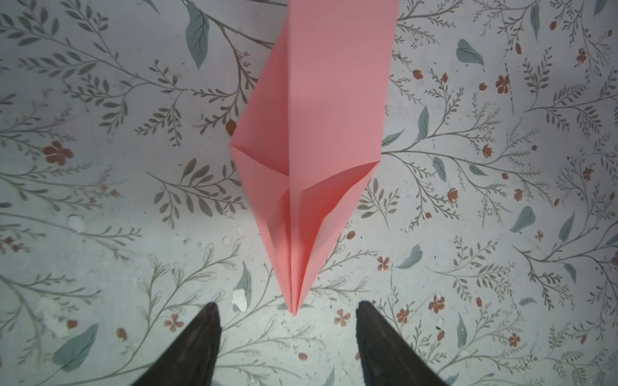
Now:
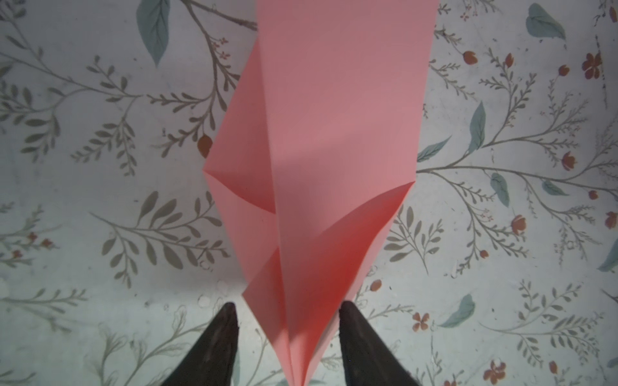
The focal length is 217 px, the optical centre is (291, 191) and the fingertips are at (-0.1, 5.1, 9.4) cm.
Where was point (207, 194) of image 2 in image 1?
[231, 162]
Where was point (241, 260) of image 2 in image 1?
[256, 208]
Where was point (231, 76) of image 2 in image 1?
[251, 79]
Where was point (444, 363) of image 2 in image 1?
[400, 296]
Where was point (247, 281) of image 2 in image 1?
[259, 226]
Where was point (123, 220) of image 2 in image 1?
[170, 178]
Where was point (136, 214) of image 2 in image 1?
[180, 174]
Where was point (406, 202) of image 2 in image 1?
[373, 174]
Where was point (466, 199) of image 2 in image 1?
[415, 174]
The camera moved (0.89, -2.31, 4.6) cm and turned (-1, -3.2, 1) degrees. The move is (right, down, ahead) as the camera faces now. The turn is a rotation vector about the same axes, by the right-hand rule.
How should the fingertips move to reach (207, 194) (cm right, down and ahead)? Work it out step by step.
Match in image 1: (231, 162)
Lens distortion: small
Without the rotation = (231, 162) rotated by (1, 3.2, -1) degrees = (243, 159)
Disparity in x = 243 − 207 = 36 px
Pixels from centre = 243 − 291 = -48 px
Depth = (focal length × move right − pixels from centre × move ahead) ÷ disparity = (217 × 0.89 − (-48) × 4.6) ÷ 36 = (193.13 − (-220.8)) ÷ 36 = 413.93 ÷ 36 = 11.5 cm
Right of the camera = (x − centre x) × depth ÷ focal length = (207 − 291) × 11.5 ÷ 217 = -4.5 cm
Down from the camera = (y − centre y) × depth ÷ focal length = (194 − 191) × 11.5 ÷ 217 = 0.2 cm
From the fingertips = (right, down, depth) − fingertips = (-4.5, 0.2, 11.5) − (-0.1, 5.1, 9.4) = (-4.4, -4.9, 2.1) cm
Between the fingers? no
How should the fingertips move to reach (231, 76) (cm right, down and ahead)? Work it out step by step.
Match in image 1: (251, 79)
Lens distortion: small
Without the rotation = (251, 79) rotated by (1, 3.2, -1) degrees = (261, 76)
Disparity in x = 261 − 231 = 30 px
Pixels from centre = 261 − 291 = -30 px
Depth = (focal length × move right − pixels from centre × move ahead) ÷ disparity = (217 × 0.89 − (-30) × 4.6) ÷ 30 = (193.13 − (-138)) ÷ 30 = 331.13 ÷ 30 = 11.0 cm
Right of the camera ≈ -3.0 cm
Down from the camera ≈ -5.4 cm
From the fingertips = (right, down, depth) − fingertips = (-3.0, -5.4, 11.0) − (-0.1, 5.1, 9.4) = (-2.9, -10.5, 1.6) cm
Between the fingers? no
